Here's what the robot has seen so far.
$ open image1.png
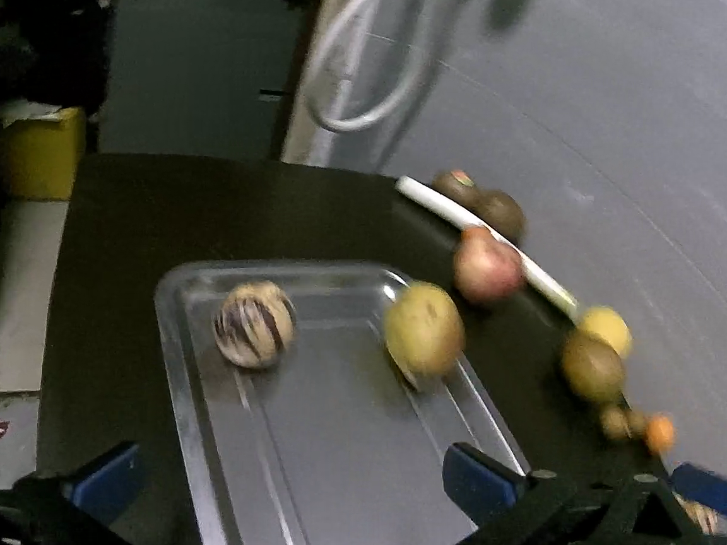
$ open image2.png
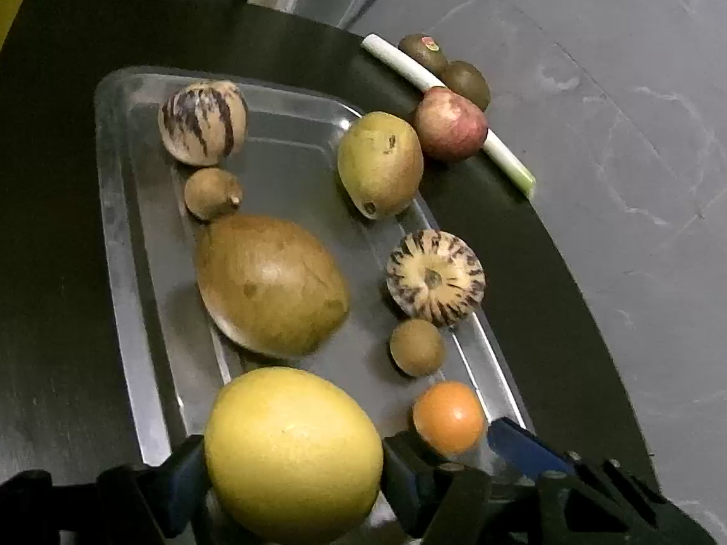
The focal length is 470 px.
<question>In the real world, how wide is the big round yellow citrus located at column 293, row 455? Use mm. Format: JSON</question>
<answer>{"result_mm": 51}</answer>
